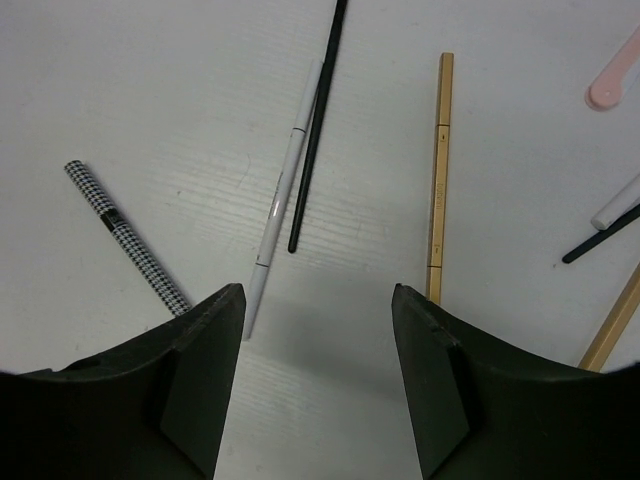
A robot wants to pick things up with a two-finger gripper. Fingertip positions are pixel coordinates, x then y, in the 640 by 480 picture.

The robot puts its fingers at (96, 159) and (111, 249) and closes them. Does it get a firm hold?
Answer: No

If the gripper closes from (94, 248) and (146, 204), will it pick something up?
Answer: Yes

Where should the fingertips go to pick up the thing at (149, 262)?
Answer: [[103, 253], [150, 215]]

